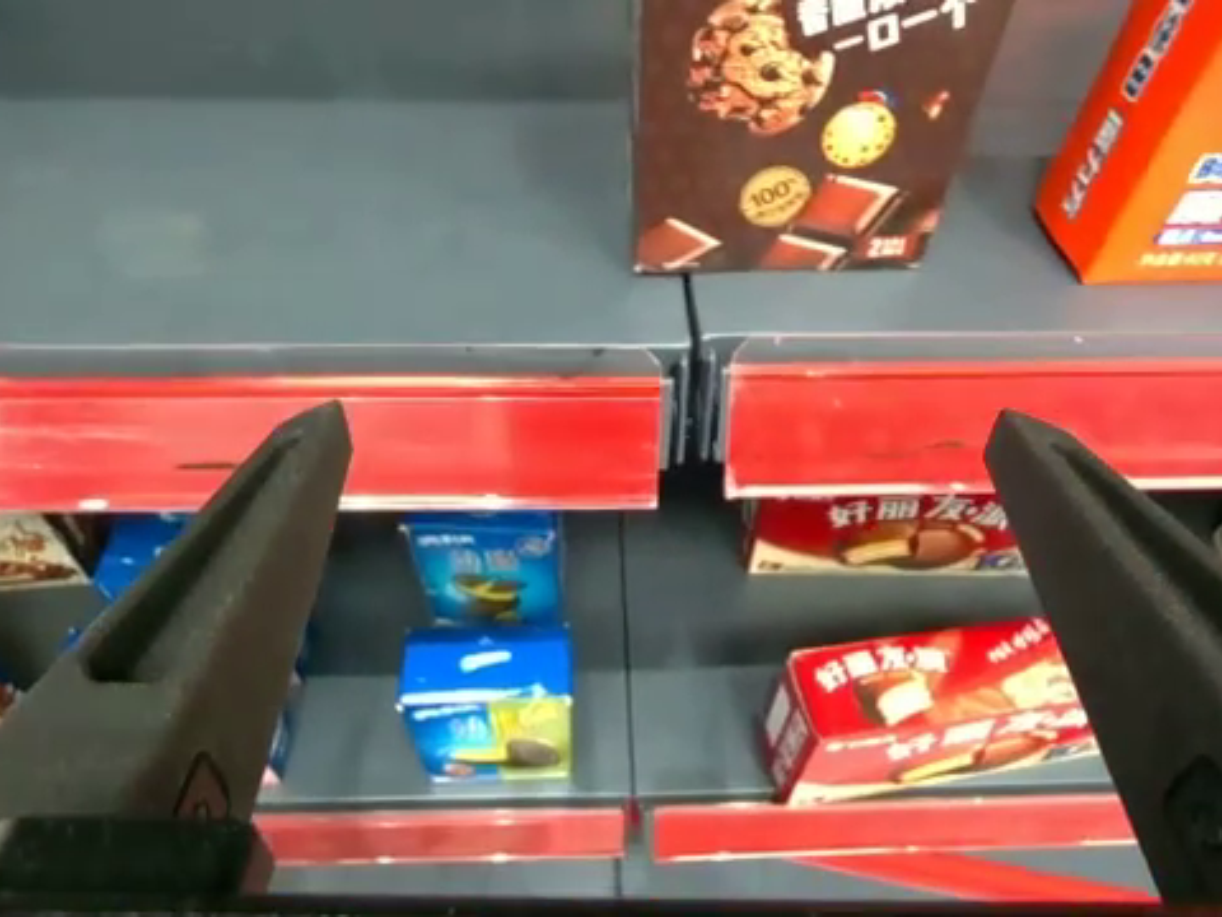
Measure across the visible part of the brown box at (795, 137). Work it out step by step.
True size ~ 9.0 cm
Edges: (632, 137), (966, 137)
Size in pixels = 966 - 632 = 334 px
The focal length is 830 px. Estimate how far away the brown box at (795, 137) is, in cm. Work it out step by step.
Depth = focal length * true size / size in pixels = 830 * 9.0 / 334 = 22.4 cm
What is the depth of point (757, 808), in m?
0.54
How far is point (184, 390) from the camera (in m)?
0.23
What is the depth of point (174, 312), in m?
0.24
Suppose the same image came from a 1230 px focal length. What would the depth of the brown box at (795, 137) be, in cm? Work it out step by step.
Depth = focal length * true size / size in pixels = 1230 * 9.0 / 334 = 33.1 cm
